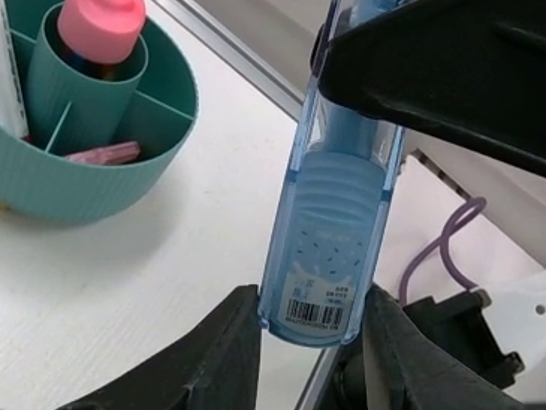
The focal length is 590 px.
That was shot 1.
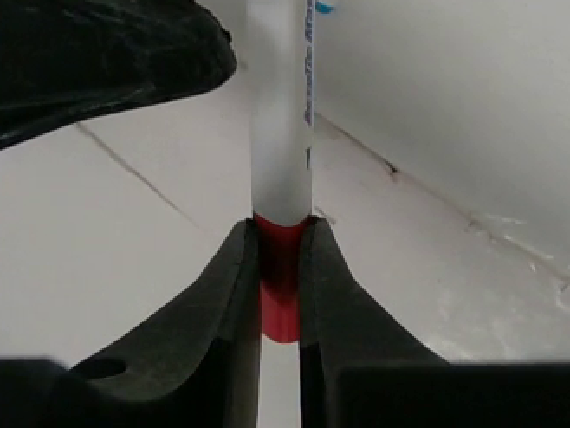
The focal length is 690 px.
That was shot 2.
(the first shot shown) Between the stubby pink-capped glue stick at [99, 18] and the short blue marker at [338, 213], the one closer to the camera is the short blue marker.
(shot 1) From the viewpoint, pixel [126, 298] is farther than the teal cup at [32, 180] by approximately 6.1 cm.
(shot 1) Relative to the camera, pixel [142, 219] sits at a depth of 46.0 cm.
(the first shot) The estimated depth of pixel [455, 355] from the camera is 35.6 cm.
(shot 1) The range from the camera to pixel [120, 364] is 39.7 cm.
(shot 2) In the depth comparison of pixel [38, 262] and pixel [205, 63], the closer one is pixel [205, 63].
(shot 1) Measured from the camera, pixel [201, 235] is 47.8 cm away.
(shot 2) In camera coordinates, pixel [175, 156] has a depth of 49.3 cm.
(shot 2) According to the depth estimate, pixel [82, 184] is 57.0 cm from the camera.
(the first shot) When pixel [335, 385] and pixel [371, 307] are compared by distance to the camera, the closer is pixel [371, 307].
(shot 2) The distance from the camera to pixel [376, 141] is 39.3 cm.
